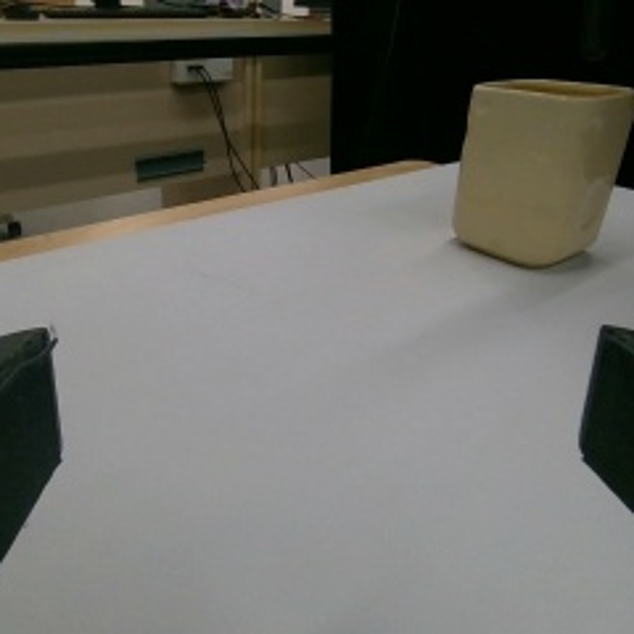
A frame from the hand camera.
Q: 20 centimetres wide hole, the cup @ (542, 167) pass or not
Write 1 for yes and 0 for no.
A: 1
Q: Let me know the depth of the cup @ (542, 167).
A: Depth: 0.349 metres.
